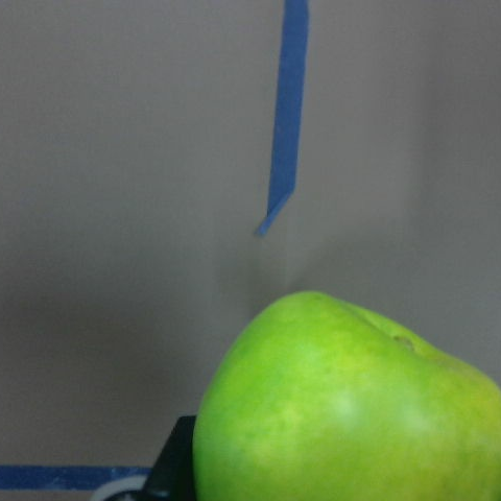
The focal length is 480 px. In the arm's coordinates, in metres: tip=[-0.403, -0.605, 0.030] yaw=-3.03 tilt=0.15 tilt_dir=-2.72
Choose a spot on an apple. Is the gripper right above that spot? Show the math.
Apple: at (330, 404)
Where the gripper would land: (344, 425)
Gap right in the image ≈ -0.010 m
Gap up in the image ≈ 0.021 m
Image right, in the arm's axes = (cos(yaw), sin(yaw)) = (cos(-3.03), sin(-3.03)) = (-0.994, -0.111)
Image up, in the arm's axes = (-sin(yaw), cos(yaw)) = (0.111, -0.994)
Move = gap right × image right + gap up × image up = -0.010 × (-0.994, -0.111) + 0.021 × (0.111, -0.994) = (0.012, -0.020) m
New position = tip + move = (-0.403, -0.605) + (0.012, -0.020) = (-0.391, -0.625) m
Distance to move = √(0.012² + (-0.020)²) = 0.023 m
Lined up (within 0.02 m)? 0.023 ≥ 0.02, so no
